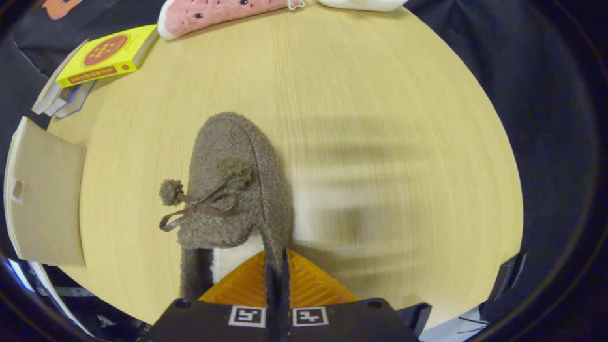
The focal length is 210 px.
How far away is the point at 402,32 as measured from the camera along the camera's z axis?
0.906 feet

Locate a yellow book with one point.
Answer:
(108,54)

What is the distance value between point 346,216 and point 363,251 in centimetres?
4.1

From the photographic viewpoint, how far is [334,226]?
18.1cm

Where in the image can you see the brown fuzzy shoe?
(233, 181)

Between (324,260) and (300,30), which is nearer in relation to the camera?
(324,260)

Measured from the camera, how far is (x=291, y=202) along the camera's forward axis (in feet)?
0.622

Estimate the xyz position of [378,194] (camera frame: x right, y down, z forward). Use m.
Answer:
(0.070, 0.026, 0.190)

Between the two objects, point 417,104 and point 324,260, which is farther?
point 417,104

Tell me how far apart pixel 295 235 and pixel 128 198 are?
213 millimetres

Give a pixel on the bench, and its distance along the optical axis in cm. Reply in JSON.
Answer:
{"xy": [383, 116], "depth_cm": 22.0}

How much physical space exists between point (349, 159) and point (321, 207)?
6.1 cm

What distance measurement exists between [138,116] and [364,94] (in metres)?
0.328

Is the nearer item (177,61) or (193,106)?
(193,106)

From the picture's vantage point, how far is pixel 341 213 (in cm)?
18.5

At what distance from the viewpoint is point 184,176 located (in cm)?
20.3

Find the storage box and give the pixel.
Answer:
(46, 194)

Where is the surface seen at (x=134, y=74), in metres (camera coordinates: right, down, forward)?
(-0.348, -0.225, 0.279)

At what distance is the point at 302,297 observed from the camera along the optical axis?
0.286 feet

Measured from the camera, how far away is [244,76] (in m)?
0.250

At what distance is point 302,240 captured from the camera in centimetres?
17.7
